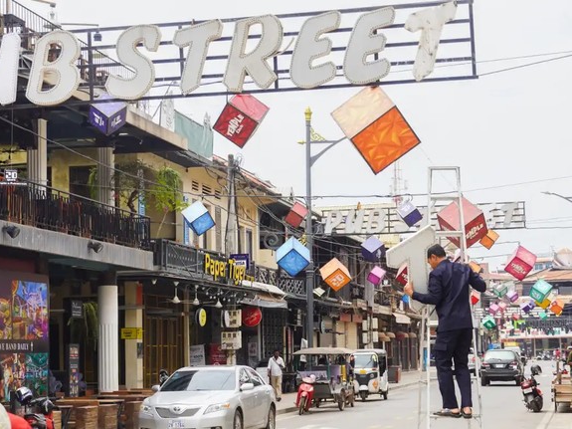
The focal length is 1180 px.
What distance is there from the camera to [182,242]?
38.5 m

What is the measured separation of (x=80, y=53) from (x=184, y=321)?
962 inches

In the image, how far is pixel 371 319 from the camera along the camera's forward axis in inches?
2872

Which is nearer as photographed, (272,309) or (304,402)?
(304,402)

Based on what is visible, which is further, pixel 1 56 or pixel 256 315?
pixel 256 315

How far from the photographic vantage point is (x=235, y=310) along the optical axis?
41502mm

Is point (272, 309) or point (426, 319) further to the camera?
point (272, 309)

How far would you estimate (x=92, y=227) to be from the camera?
94.0 ft

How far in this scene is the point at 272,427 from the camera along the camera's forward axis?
79.3 ft

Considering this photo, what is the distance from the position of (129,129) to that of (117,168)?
4.36 m

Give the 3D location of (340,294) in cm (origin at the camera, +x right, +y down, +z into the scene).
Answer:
(290, 422, 6239)

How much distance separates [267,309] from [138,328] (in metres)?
15.7

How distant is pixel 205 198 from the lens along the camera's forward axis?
4154cm

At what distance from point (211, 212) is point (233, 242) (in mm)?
3178

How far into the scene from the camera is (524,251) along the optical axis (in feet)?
152

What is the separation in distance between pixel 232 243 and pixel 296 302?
327 inches

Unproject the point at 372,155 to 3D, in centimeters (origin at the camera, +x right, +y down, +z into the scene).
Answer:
(140, -95, 1900)

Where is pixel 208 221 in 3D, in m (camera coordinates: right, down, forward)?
(-2.22, 0.20, 33.62)

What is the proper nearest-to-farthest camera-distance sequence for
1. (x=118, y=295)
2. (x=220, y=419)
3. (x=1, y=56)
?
(x=1, y=56) → (x=220, y=419) → (x=118, y=295)

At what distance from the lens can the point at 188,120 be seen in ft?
124

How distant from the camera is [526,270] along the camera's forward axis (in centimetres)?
4581

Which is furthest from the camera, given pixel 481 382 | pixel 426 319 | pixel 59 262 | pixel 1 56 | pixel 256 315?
pixel 481 382

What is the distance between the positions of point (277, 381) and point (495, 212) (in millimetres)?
11883
